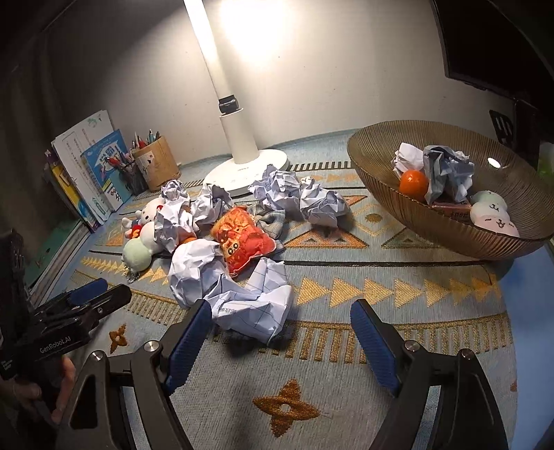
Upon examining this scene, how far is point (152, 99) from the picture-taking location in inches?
14.34

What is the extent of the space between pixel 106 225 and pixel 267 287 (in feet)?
1.73

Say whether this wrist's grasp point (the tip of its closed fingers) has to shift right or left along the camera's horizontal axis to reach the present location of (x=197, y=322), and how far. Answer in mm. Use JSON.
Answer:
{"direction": "left", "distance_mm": 41}

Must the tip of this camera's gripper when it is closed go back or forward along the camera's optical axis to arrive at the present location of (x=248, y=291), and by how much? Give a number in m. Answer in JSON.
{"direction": "forward", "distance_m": 0.033}

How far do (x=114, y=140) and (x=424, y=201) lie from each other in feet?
2.37

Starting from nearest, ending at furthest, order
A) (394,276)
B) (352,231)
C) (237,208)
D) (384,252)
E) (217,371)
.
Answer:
(217,371) < (394,276) < (384,252) < (352,231) < (237,208)

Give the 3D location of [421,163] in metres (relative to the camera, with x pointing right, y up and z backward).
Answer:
(0.165, 0.096, -0.195)

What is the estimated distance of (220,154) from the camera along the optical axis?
1.494ft

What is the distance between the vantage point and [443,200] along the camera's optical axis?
0.18 meters

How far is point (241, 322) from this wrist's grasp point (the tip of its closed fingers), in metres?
0.03

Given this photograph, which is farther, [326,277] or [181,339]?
[326,277]

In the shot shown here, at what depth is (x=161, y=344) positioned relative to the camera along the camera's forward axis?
0.233 feet

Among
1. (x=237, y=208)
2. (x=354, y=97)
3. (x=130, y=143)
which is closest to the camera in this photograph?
(x=237, y=208)

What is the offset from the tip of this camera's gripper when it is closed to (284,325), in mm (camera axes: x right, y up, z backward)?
(2, -25, -27)

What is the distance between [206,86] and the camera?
13.16 inches

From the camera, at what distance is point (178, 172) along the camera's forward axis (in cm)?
47.6

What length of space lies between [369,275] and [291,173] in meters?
0.16

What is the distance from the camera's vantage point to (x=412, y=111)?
278 mm

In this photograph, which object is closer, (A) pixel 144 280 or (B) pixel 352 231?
(B) pixel 352 231

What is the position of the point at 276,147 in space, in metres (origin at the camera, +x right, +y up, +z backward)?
(-0.006, 0.204, -0.413)

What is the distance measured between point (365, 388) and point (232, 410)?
91mm

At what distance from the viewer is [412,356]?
62 millimetres

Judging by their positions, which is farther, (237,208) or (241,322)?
(237,208)

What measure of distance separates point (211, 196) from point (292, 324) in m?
0.18

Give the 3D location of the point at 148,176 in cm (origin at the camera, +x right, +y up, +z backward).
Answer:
(-31.5, 16.6, -42.4)

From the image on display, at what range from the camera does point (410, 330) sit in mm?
125

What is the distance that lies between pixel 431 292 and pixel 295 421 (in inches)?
5.52
